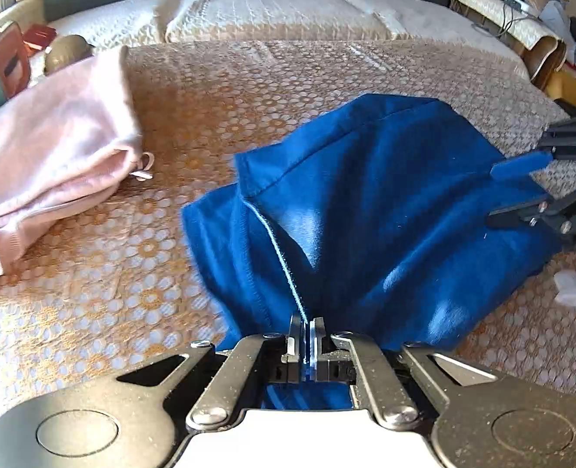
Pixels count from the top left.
| depth of the surface at (203, 91) (centimetres) | 38.9 |
| depth at the surface at (554, 230) (centimetres) | 16.3 |
| which nearer the surface at (448, 147) vs the surface at (571, 240) | surface at (571, 240) |
| the surface at (213, 239) distance from lens (centimetres) | 22.5 |
| camera depth of the surface at (366, 128) (centimetres) | 26.7 |
| range to the surface at (281, 190) (centimetres) | 23.6 |
